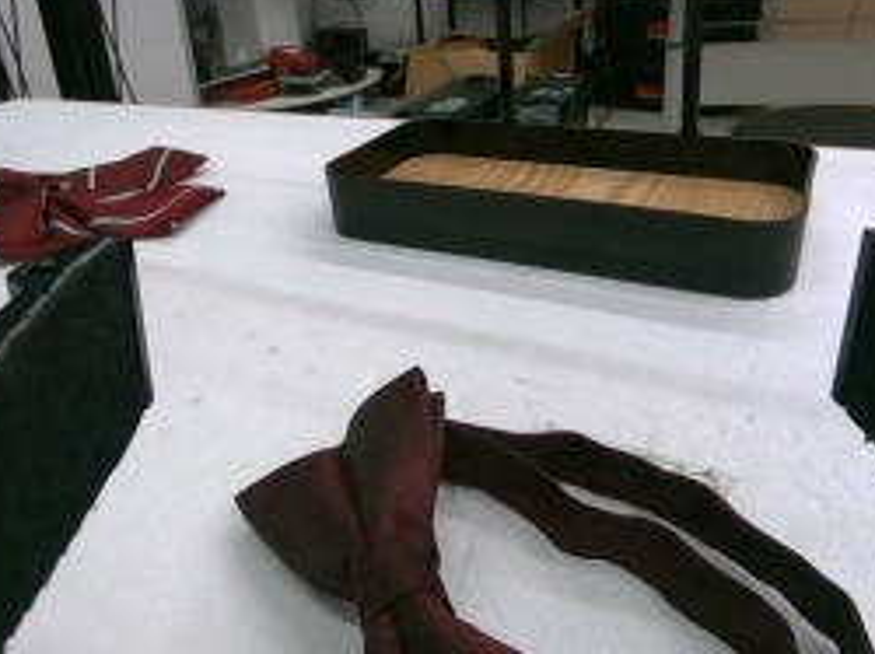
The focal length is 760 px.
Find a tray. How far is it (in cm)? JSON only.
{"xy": [659, 225], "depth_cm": 26.8}
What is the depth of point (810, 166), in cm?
30.0
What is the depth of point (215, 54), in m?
3.197
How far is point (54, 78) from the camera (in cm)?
159.2
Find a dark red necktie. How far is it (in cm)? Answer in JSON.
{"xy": [40, 211], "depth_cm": 37.2}
